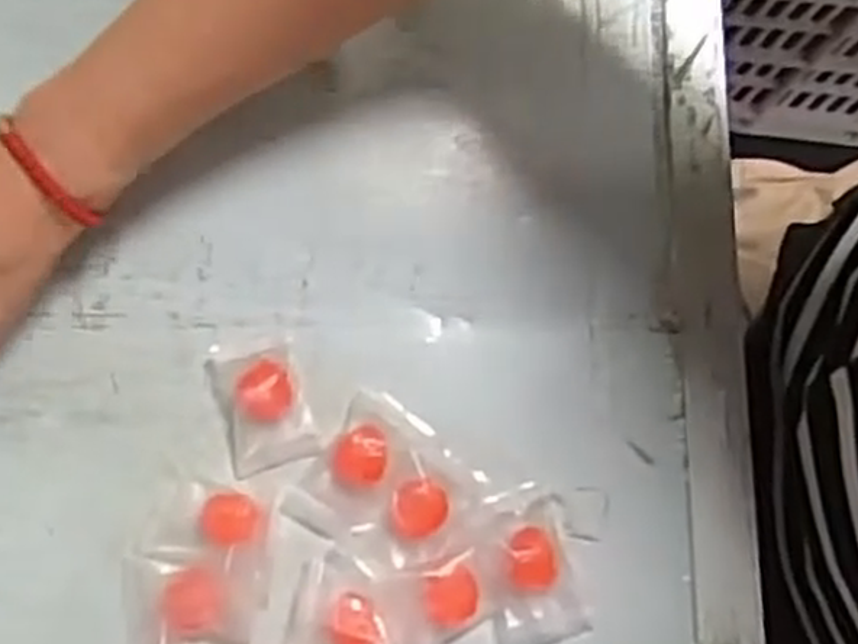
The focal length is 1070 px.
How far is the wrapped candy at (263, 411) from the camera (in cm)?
39.7
